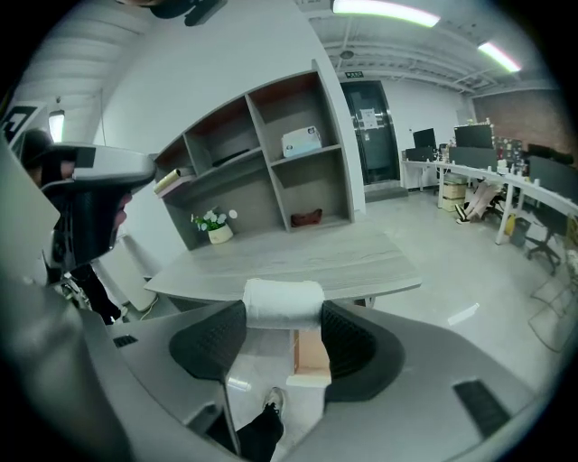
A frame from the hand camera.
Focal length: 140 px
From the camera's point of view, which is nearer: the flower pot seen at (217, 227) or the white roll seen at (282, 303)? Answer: The white roll.
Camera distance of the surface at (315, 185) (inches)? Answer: 21.1 inches.
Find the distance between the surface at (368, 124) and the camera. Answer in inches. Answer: 83.6 inches.
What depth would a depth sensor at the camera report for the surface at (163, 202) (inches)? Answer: 21.6 inches.
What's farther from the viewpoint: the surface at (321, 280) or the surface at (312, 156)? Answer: The surface at (312, 156).
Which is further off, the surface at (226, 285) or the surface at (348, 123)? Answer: The surface at (348, 123).
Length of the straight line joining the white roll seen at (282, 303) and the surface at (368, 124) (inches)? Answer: 137.6 inches.
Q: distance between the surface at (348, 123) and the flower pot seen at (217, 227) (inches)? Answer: 28.6 inches.
